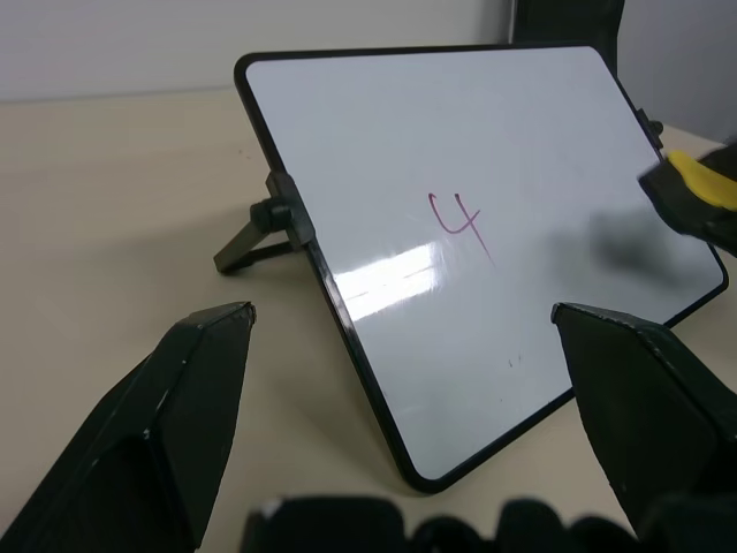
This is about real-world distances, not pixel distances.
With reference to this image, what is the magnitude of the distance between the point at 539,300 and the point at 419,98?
0.402ft

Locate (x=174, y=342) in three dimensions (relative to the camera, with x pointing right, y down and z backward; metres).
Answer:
(-0.031, 0.010, -0.073)

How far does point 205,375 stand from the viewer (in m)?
0.074

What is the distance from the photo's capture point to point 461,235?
0.733 feet

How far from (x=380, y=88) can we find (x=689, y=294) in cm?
23.1

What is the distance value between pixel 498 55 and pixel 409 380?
0.709 feet

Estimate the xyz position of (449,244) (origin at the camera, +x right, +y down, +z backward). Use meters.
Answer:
(0.039, -0.017, -0.219)

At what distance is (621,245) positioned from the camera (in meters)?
0.275

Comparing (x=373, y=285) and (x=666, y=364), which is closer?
(x=666, y=364)

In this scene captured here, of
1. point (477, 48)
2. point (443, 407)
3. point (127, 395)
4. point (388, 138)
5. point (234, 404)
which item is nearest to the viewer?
point (127, 395)

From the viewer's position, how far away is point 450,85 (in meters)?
0.255

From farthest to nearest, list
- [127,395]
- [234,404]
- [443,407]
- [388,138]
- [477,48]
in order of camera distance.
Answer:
[477,48] > [388,138] > [443,407] > [234,404] > [127,395]

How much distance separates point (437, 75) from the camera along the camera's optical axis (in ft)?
0.831

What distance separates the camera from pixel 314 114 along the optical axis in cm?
20.9

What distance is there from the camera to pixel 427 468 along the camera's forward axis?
0.574 ft

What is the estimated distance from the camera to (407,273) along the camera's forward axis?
203 mm

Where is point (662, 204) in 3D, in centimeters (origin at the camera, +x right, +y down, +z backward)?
(13.3, -3.4, -20.5)

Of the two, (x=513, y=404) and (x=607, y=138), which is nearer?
(x=513, y=404)

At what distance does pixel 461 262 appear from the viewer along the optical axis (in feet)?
0.714

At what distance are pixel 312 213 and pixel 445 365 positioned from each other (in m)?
0.085

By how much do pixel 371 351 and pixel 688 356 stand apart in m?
0.124

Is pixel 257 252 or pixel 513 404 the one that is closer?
pixel 513 404

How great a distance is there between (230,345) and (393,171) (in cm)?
15.0
